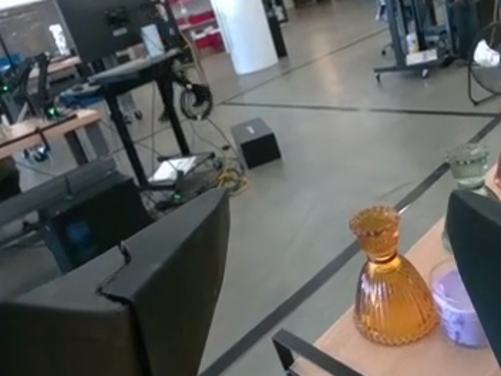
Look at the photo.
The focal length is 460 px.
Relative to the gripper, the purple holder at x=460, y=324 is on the right.
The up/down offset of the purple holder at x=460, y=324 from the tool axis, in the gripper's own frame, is 0.176 m down.
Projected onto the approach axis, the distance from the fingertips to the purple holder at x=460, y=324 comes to 0.151 m.
